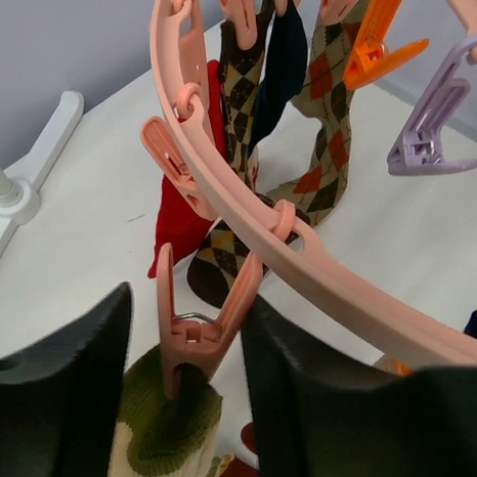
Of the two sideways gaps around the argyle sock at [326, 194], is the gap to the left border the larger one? Yes
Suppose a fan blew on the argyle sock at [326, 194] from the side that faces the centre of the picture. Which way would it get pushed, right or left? Right
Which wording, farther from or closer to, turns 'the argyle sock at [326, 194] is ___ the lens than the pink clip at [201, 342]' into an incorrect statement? Closer to
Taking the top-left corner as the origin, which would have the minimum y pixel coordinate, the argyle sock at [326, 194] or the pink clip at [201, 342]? The argyle sock
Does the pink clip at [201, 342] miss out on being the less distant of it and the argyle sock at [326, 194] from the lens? No
